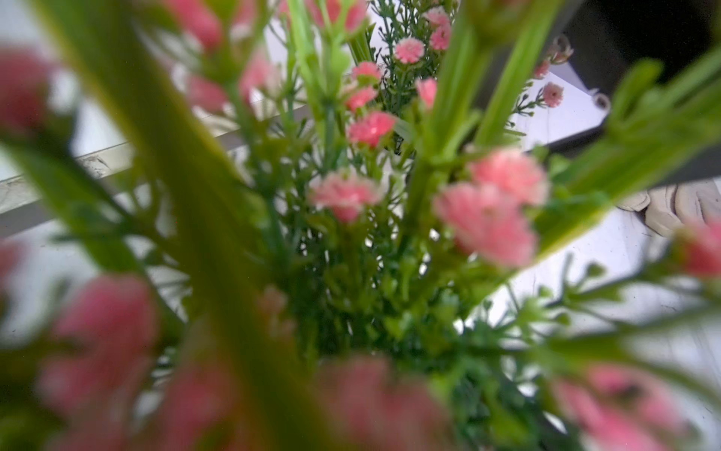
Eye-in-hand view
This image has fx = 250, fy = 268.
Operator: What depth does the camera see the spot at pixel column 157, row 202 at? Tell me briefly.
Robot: Approximately 4.2 cm.
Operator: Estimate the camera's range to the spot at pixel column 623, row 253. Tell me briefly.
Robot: About 25.3 cm.
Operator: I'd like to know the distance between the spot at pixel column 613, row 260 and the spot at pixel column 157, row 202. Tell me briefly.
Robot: approx 35.2 cm
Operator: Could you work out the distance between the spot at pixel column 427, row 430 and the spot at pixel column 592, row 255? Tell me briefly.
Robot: Best guess: 29.5 cm.
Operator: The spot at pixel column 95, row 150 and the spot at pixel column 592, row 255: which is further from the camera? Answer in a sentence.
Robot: The spot at pixel column 592, row 255 is the farther one.
